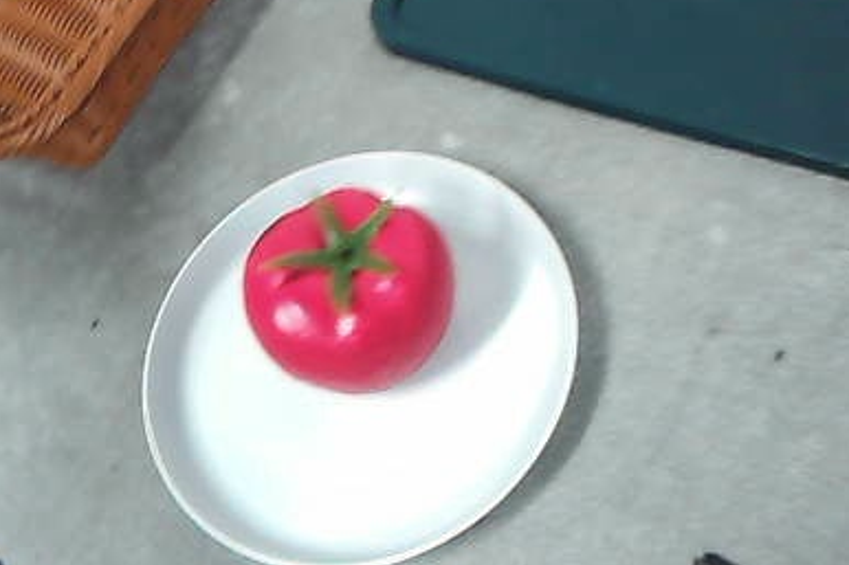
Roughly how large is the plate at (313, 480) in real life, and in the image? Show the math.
True span ~ 18.6 cm
Edges: (198, 523), (521, 200)
Span in the image = sqrt((521 - 198)**2 + (523 - 200)**2) = 457 px
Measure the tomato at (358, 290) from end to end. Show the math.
True span ~ 7.7 cm
Edges: (245, 290), (451, 290)
Span in the image = 451 - 245 = 206 px
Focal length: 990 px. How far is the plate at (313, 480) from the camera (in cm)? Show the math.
Distance from the camera = focal length * true span / span in the image = 990 * 18.6 / 457 = 40.3 cm
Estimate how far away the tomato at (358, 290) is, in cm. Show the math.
Distance from the camera = focal length * true span / span in the image = 990 * 7.7 / 206 = 37.0 cm
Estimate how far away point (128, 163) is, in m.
0.509
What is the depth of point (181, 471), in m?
0.411
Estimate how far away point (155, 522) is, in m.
0.420
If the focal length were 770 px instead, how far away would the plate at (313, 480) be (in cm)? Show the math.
Distance from the camera = focal length * true span / span in the image = 770 * 18.6 / 457 = 31.3 cm
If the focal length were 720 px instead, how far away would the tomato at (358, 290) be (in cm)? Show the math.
Distance from the camera = focal length * true span / span in the image = 720 * 7.7 / 206 = 26.9 cm
